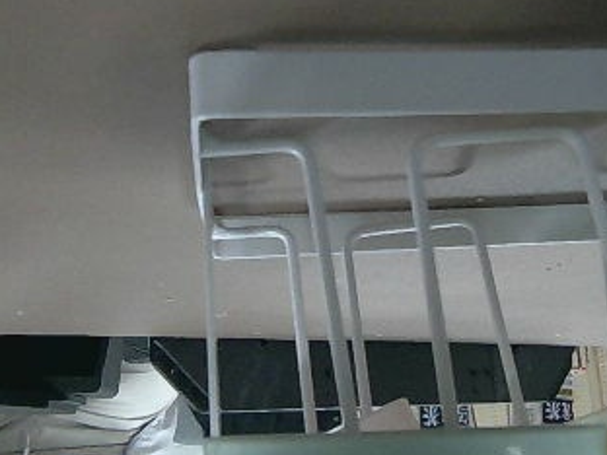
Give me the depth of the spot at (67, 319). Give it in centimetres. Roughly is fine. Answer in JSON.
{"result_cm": 48}
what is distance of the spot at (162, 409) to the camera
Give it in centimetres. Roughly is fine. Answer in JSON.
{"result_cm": 156}
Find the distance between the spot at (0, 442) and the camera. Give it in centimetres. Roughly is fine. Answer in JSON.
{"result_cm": 147}
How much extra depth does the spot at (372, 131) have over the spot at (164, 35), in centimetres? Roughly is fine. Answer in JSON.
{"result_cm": 5}
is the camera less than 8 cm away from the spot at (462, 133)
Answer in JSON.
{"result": false}
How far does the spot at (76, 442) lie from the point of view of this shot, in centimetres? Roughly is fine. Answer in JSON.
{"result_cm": 151}
